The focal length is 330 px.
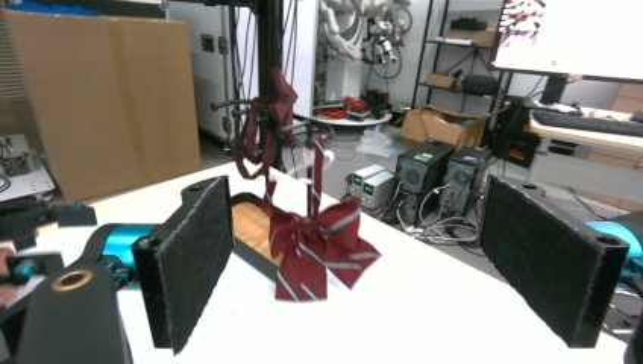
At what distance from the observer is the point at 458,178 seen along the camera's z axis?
1699 millimetres

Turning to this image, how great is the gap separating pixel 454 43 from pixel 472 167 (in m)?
1.56

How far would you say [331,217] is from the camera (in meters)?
0.38

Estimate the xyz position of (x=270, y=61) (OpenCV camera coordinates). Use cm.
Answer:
(-21.1, -49.5, 136.2)

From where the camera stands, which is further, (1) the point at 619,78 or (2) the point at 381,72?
(2) the point at 381,72

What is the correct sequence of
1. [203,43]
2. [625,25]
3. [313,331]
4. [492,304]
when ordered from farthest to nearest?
1. [203,43]
2. [625,25]
3. [492,304]
4. [313,331]

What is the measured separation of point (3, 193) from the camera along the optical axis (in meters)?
1.59

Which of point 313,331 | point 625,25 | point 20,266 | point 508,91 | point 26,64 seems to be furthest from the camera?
point 508,91

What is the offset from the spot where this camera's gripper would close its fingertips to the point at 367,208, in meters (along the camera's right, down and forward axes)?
(0.252, 0.149, 1.761)

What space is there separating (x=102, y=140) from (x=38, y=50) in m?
0.46

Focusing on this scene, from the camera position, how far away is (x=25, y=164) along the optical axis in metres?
1.76

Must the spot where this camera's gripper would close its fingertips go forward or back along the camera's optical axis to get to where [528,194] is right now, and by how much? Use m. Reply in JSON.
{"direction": "back", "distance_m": 0.030}

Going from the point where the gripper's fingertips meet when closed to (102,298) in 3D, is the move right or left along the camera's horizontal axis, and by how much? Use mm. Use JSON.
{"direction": "left", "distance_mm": 44}

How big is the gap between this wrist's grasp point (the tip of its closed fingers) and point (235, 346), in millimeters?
295

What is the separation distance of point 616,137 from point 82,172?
2331 mm

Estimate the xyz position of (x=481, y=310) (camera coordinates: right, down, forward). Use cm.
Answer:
(19.5, 15.8, 40.1)

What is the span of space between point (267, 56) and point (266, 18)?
140 mm

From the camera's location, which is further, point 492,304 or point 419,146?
point 419,146

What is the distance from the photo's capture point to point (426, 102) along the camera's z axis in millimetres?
3318

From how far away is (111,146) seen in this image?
5.712ft

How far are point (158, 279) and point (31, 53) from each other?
1.89 meters

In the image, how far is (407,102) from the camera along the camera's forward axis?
133.43 inches

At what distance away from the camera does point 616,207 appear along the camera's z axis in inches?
80.25

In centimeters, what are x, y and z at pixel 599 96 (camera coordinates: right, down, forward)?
(188.2, -57.4, 221.3)

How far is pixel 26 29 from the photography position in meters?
1.36

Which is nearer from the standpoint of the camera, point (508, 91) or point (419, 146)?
point (419, 146)

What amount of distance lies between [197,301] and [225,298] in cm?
34.7
